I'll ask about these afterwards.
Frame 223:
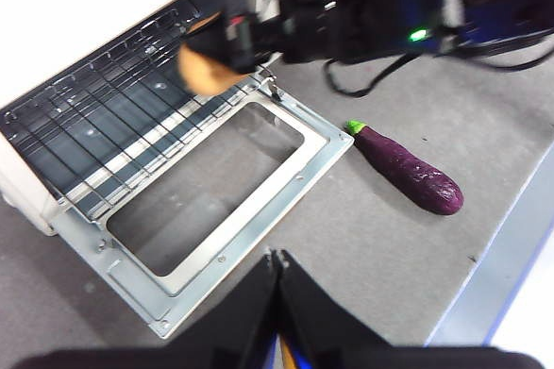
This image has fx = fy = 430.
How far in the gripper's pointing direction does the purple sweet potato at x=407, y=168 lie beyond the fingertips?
35.9 cm

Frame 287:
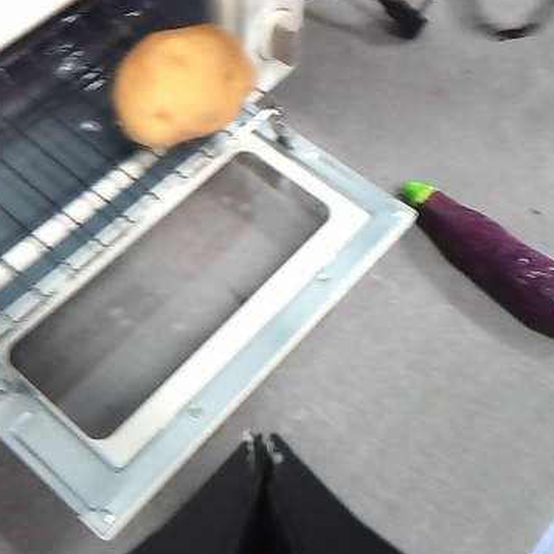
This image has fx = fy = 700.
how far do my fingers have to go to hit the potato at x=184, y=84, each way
Left by 4.6 cm, up by 5.4 cm, forward by 32.1 cm

